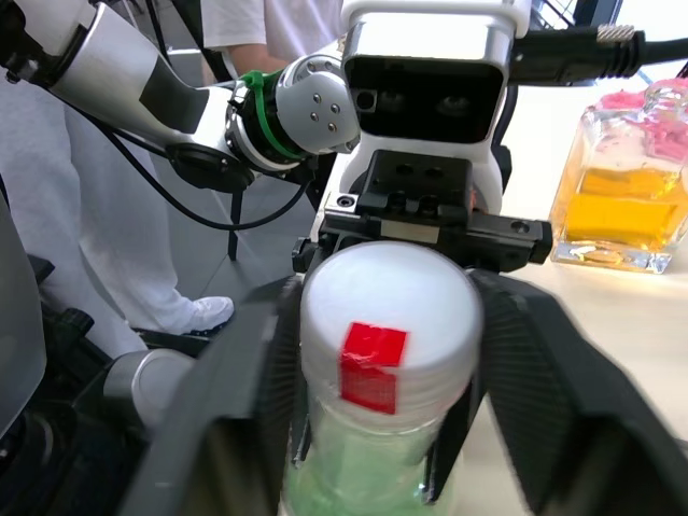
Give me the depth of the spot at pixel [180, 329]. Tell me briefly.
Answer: In camera coordinates, the spot at pixel [180, 329] has a depth of 114.7cm.
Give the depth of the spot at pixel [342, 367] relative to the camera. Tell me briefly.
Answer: The distance from the camera to the spot at pixel [342, 367] is 8.0cm.
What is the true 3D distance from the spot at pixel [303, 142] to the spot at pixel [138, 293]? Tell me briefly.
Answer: Between the spot at pixel [303, 142] and the spot at pixel [138, 293], the distance is 88.9cm.
